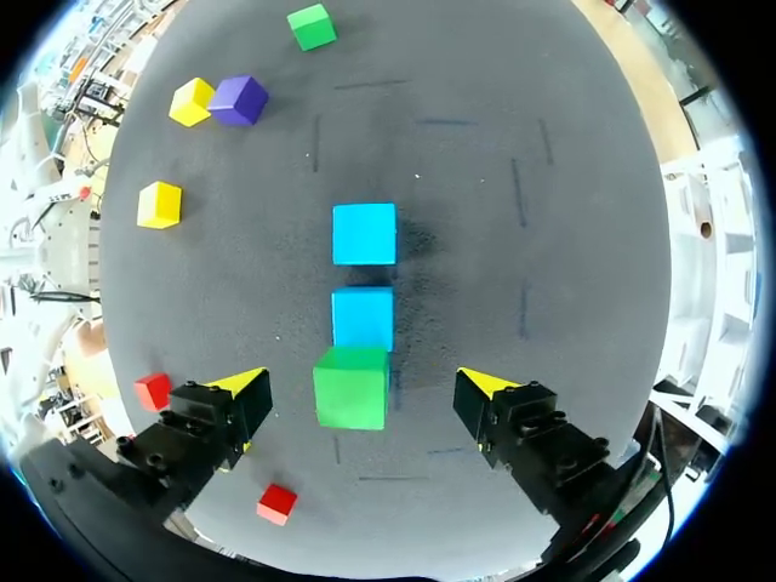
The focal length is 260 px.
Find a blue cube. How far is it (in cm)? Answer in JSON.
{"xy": [365, 227], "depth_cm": 12.2}
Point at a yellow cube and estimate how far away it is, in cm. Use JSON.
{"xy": [192, 97], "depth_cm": 12.8}
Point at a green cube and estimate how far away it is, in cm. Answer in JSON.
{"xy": [352, 376], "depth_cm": 9.6}
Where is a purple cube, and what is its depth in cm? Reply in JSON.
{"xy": [238, 102], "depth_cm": 12.5}
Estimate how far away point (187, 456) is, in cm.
3.9
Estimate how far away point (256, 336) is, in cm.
16.5
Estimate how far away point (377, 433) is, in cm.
16.1
